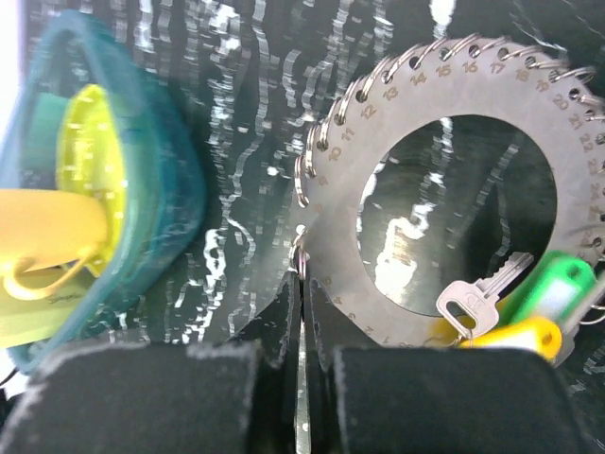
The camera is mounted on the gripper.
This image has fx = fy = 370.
Query: What's the depth of pixel column 261, row 33 in this frame? Answer in cm.
Result: 28.7 centimeters
Query: What's the depth of pixel column 31, row 262 in this frame? Answer in cm.
Result: 33.6 centimeters
Query: What's the depth of pixel column 207, row 187 in this frame? Answer in cm.
Result: 33.2 centimeters
Query: What's the depth of pixel column 358, row 342 in this frame? Answer in cm.
Result: 8.1 centimeters
